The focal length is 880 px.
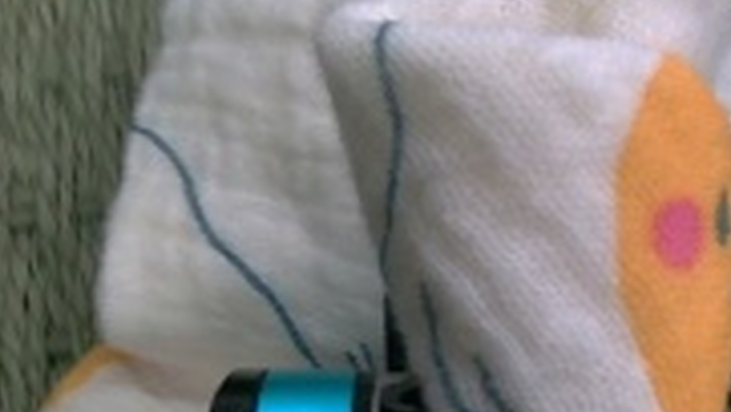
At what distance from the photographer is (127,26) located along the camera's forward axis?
0.549ft

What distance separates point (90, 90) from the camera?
162 millimetres

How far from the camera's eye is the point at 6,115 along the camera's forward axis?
0.528ft

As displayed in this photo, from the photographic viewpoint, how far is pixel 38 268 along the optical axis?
5.99 inches

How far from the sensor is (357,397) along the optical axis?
8.6cm

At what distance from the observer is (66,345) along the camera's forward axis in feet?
0.490

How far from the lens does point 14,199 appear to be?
156 mm

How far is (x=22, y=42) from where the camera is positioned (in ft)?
0.544

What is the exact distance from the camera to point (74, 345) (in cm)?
15.0
